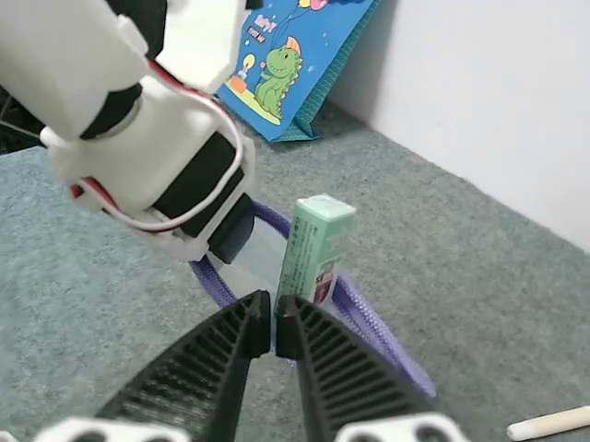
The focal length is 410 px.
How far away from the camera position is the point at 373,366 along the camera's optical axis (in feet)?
0.307

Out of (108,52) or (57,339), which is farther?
(57,339)

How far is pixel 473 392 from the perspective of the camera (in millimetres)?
325

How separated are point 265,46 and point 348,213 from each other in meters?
0.536

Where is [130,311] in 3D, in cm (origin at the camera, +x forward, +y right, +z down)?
(36.6, -15.3, 7.9)

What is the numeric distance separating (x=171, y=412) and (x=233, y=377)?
0.020 metres

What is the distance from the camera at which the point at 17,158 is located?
1.746ft

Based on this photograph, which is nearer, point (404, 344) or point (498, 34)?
point (404, 344)

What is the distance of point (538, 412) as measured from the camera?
316mm

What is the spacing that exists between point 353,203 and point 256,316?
15.27 inches

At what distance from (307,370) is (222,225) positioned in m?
0.083

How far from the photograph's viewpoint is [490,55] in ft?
1.510

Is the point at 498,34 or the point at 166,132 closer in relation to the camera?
the point at 166,132

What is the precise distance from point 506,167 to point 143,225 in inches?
18.46

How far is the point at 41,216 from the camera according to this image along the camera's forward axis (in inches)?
17.87

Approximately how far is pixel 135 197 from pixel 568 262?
456mm

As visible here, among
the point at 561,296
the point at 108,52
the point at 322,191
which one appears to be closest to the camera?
the point at 108,52

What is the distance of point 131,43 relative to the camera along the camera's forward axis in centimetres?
11.4

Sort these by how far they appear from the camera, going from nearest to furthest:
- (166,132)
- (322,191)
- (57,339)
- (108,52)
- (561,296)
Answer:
1. (108,52)
2. (166,132)
3. (57,339)
4. (561,296)
5. (322,191)

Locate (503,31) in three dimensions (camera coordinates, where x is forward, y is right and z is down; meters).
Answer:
(0.440, 0.211, -0.200)

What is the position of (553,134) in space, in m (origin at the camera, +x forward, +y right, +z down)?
(0.438, 0.262, -0.091)

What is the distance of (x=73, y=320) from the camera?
1.169 feet

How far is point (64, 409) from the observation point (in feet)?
0.987
